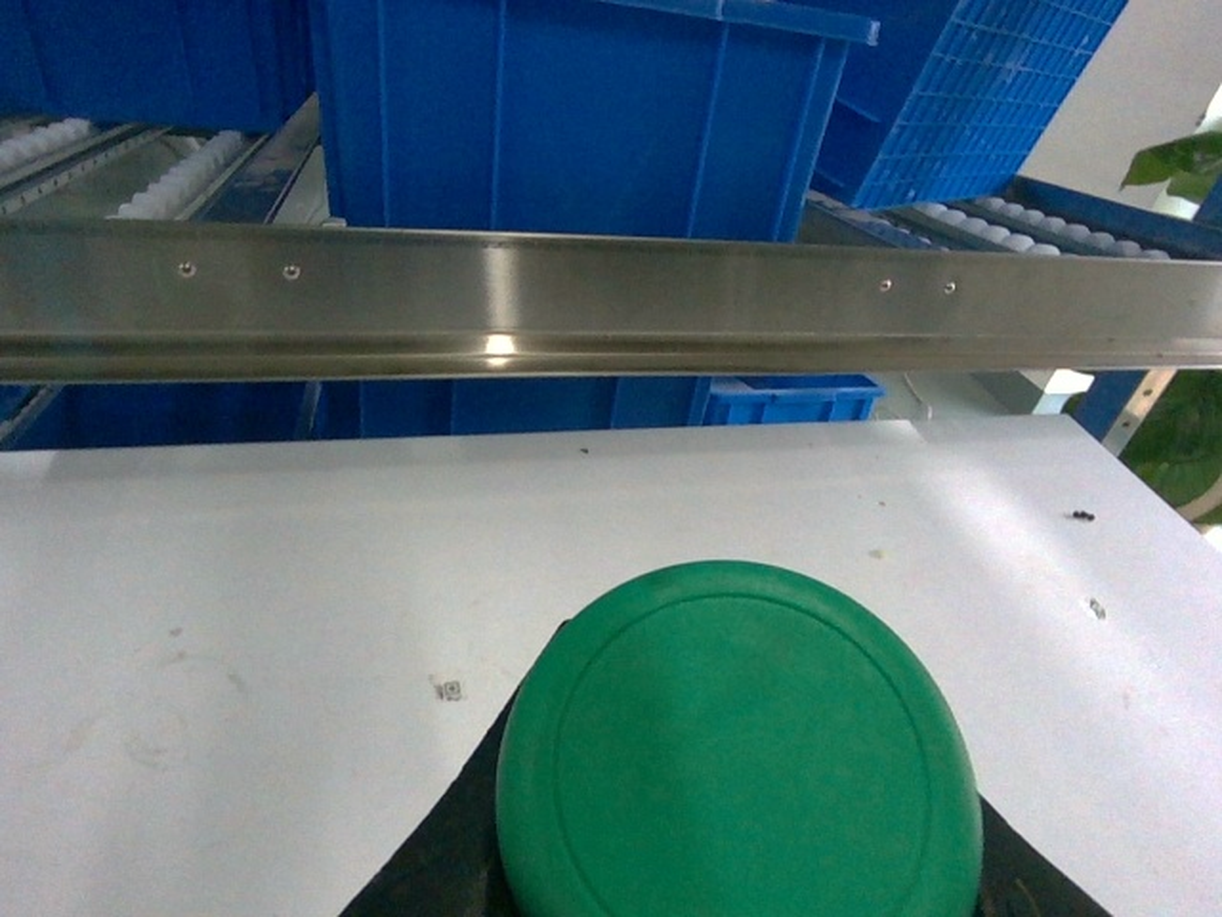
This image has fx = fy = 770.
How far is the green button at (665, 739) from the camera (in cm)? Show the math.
Physical size ≈ 4.0 cm
Edges: (505, 739), (961, 739)
Size in pixels = 961 - 505 = 456 px
Distance from the camera = focal length · physical size / size in pixels = 770 · 4.0 / 456 = 6.8 cm
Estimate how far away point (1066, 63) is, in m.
0.90
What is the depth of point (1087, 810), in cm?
42.8
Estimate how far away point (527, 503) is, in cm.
54.3
